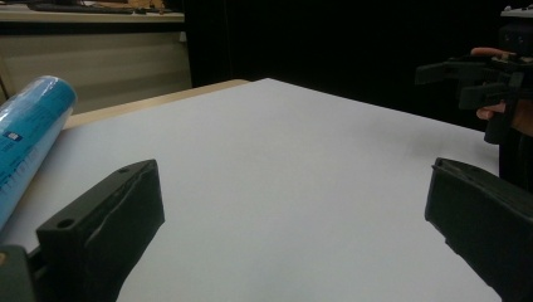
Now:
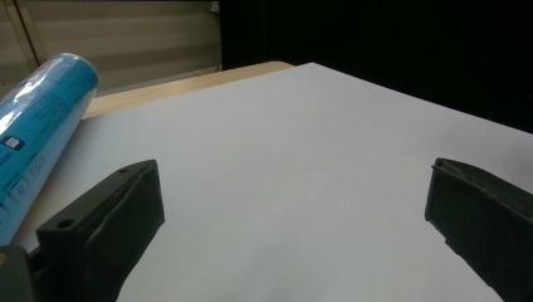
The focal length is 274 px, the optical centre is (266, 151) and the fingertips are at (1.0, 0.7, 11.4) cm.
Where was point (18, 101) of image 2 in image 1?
[11, 109]
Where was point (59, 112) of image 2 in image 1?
[46, 118]
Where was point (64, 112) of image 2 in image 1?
[50, 119]
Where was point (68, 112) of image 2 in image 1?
[53, 120]
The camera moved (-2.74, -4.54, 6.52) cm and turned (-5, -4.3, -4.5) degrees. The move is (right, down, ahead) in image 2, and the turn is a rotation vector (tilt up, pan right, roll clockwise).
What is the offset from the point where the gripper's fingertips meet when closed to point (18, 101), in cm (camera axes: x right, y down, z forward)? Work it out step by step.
Match in image 1: (11, 109)
Lens distortion: small
With the camera's turn undone = (11, 109) rotated by (5, 4.3, 4.5) degrees = (47, 69)
Shift in y = 69 - 101 = -32 px
Pixels from centre = 69 - 151 = -82 px
Depth = (focal length · move down - pixels from centre · move ahead) / shift = (274 · (-4.54) - (-82) · 6.52) / (-32) = (-1243.96 - (-534.64)) / (-32) = -709.32 / (-32) = 22.2 cm
Right of the camera ≈ -20.4 cm
Down from the camera ≈ -4.1 cm
Offset = (right, down, depth) - fingertips = (-20.4, -4.1, 22.2) - (1.0, 0.7, 11.4) = (-21.4, -4.8, 10.8) cm
Between the fingers? no
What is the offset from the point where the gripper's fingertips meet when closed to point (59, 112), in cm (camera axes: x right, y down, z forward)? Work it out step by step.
Match in image 1: (46, 118)
Lens distortion: small
With the camera's turn undone = (46, 118) rotated by (5, 4.3, 4.5) degrees = (79, 80)
Shift in y = 80 - 112 = -32 px
Pixels from centre = 80 - 151 = -71 px
Depth = (focal length · move down - pixels from centre · move ahead) / shift = (274 · (-4.54) - (-71) · 6.52) / (-32) = (-1243.96 - (-462.92)) / (-32) = -781.04 / (-32) = 24.4 cm
Right of the camera ≈ -18.7 cm
Down from the camera ≈ -3.5 cm
Offset = (right, down, depth) - fingertips = (-18.7, -3.5, 24.4) - (1.0, 0.7, 11.4) = (-19.7, -4.2, 13.0) cm
Between the fingers? no
